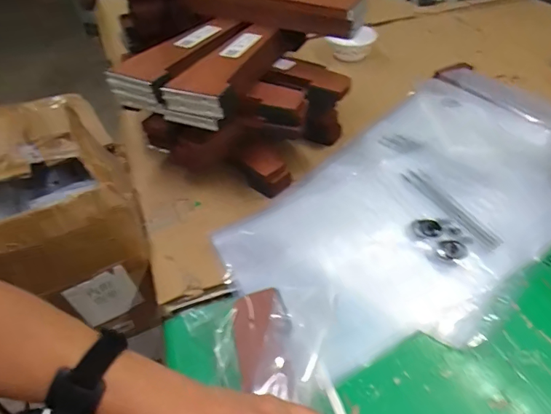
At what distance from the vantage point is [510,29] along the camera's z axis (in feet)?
3.020

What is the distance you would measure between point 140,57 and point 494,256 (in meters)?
0.571

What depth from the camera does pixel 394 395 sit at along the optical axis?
16.96 inches

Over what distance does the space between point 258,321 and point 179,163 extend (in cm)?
32.5

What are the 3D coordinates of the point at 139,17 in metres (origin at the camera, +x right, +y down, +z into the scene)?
(-0.234, -0.327, 0.753)

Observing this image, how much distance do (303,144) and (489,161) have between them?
0.302m

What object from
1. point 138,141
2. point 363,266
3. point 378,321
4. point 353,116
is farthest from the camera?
point 353,116

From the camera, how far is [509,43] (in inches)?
35.56

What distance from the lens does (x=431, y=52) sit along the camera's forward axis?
38.92 inches

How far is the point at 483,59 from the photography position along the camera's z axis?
2.954 feet

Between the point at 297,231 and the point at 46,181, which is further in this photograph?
the point at 46,181

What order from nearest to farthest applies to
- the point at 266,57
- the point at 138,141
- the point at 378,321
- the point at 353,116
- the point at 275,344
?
1. the point at 275,344
2. the point at 378,321
3. the point at 266,57
4. the point at 138,141
5. the point at 353,116

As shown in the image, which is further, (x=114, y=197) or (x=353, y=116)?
(x=353, y=116)

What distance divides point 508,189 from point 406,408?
37.6 cm

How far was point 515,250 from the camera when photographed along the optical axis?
0.550 metres

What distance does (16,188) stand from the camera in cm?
71.9

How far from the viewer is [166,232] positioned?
0.645 m

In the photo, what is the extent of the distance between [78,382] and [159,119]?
1.417 feet

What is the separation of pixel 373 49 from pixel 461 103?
281 mm

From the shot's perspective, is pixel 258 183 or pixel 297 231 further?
pixel 258 183

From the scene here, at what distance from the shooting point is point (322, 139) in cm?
71.0

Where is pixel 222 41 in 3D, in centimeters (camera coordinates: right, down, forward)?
(-8.1, -25.5, 66.2)

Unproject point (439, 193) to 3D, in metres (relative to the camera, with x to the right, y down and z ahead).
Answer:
(0.251, -0.021, 0.632)
